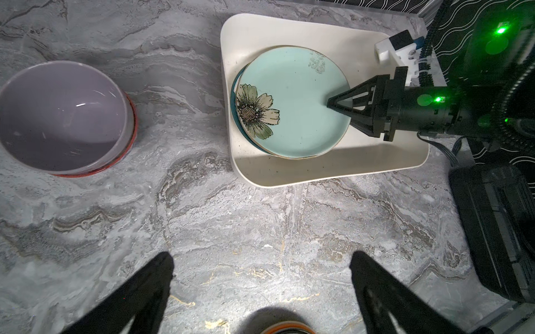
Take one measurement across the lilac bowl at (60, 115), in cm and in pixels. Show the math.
True span ≈ 11.9 cm
Edge pixels: (67, 61), (67, 176)
Span in pixels = 176 − 61 = 115 px
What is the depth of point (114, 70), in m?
0.298
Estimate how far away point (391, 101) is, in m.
0.259
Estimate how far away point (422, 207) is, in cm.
40.9
